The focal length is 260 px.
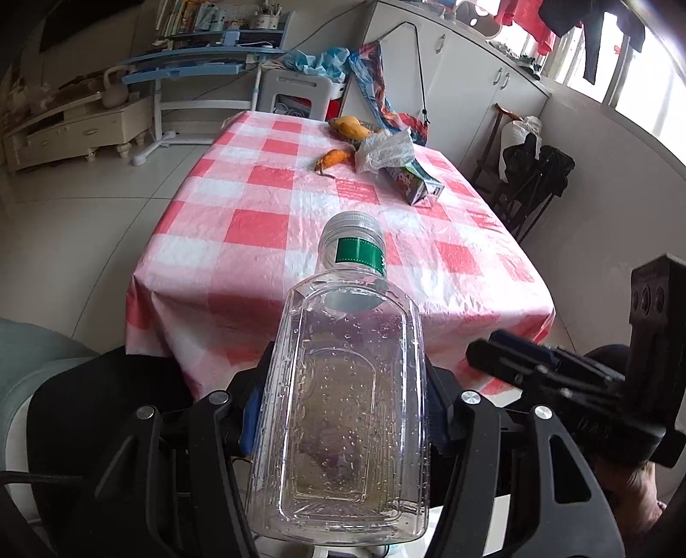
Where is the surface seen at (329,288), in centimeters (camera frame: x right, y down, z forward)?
(-0.5, 0.3, 9.9)

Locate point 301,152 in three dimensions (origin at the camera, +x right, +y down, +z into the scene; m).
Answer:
(-0.063, -0.198, 0.377)

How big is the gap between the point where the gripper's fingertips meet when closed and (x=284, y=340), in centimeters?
5.0

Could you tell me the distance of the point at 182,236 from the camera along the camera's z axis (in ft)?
0.65

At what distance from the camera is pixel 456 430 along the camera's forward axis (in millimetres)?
63

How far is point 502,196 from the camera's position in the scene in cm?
127.3

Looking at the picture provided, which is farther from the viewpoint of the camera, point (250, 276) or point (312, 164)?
point (312, 164)

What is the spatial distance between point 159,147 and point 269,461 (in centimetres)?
167.7

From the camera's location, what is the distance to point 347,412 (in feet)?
0.23

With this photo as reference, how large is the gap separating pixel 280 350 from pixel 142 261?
169 millimetres

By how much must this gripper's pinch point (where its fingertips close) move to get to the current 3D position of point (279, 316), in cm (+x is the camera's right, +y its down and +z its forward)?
(-4.7, -0.7, 6.3)

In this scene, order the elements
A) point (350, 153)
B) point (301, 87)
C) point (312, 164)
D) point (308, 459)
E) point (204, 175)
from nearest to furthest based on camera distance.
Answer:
point (308, 459)
point (204, 175)
point (312, 164)
point (350, 153)
point (301, 87)

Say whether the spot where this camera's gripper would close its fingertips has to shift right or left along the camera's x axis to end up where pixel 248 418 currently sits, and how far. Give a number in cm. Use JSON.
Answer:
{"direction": "left", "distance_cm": 2.8}

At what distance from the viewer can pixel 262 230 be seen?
232mm

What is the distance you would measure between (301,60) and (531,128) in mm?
1268

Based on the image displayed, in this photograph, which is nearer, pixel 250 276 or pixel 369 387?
pixel 369 387

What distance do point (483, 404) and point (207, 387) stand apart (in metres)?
0.29

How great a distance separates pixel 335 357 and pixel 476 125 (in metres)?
1.64

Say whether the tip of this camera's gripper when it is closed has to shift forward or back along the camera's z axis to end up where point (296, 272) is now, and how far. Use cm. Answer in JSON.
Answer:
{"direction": "forward", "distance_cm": 7.8}

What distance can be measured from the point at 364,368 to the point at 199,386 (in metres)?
0.25

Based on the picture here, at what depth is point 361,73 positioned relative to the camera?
95.2cm

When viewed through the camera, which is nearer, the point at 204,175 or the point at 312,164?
the point at 204,175

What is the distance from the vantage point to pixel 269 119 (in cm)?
45.0

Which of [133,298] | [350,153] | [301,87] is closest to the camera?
[133,298]

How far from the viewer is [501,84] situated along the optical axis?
3.204 ft

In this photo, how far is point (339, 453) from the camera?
6.1 centimetres

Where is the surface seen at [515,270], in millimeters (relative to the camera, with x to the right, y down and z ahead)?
(239, -12, 308)
